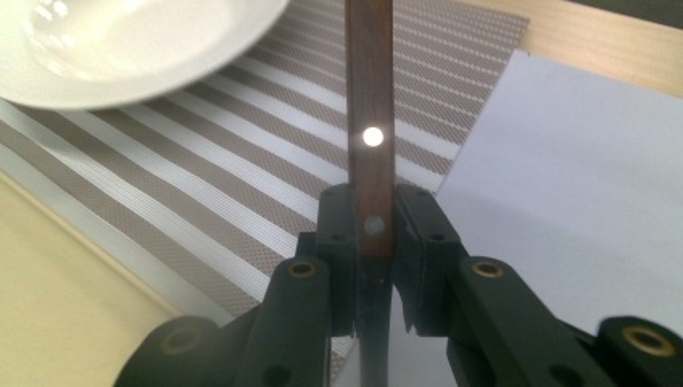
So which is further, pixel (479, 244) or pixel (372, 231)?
Pixel (479, 244)
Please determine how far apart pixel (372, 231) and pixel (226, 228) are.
Around 10.9 cm
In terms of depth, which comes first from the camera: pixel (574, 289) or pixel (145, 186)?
Pixel (574, 289)
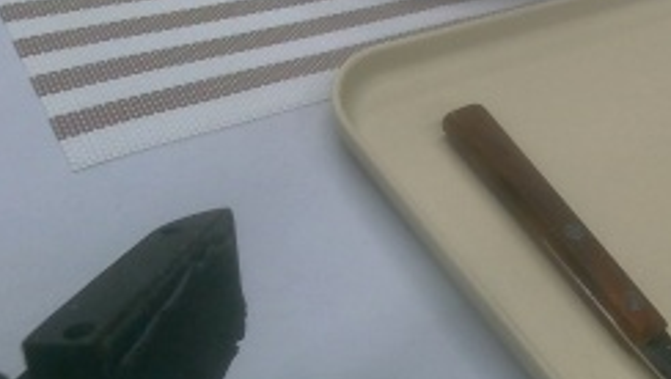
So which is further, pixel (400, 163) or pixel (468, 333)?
Pixel (400, 163)
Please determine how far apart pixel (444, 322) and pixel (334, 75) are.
Around 11.2 cm
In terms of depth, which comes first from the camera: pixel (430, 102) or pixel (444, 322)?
Pixel (444, 322)
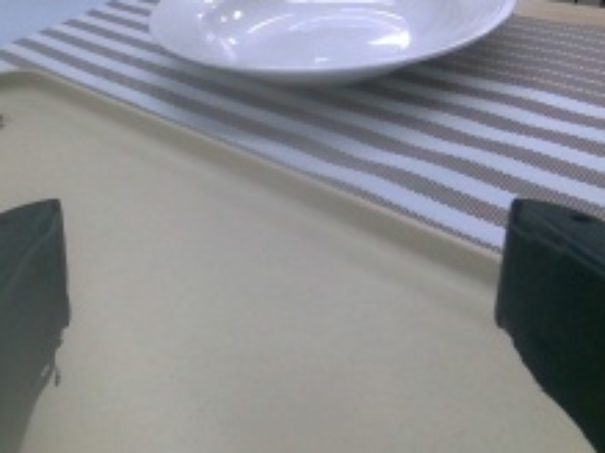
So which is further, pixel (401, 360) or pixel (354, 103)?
Pixel (354, 103)
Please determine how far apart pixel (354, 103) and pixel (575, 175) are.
Around 11.1 cm
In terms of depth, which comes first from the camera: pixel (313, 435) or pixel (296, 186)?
Pixel (313, 435)
